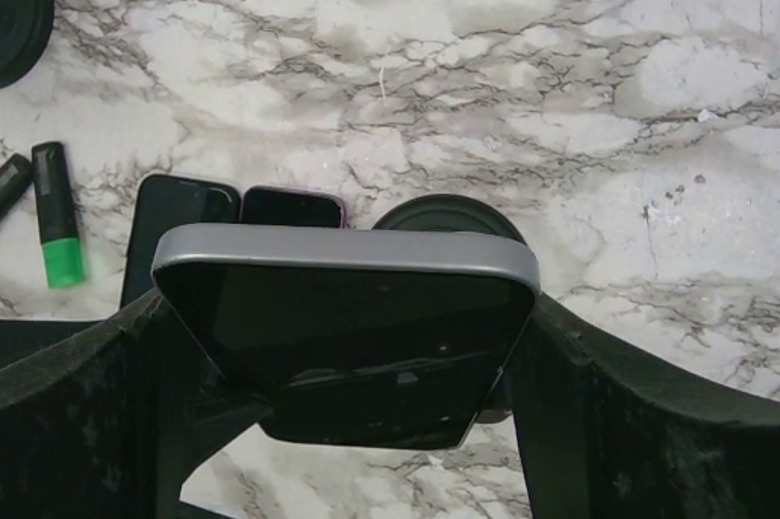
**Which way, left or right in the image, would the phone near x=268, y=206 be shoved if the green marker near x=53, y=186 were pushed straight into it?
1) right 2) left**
1)

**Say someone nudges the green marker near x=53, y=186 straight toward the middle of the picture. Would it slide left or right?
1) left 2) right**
2)

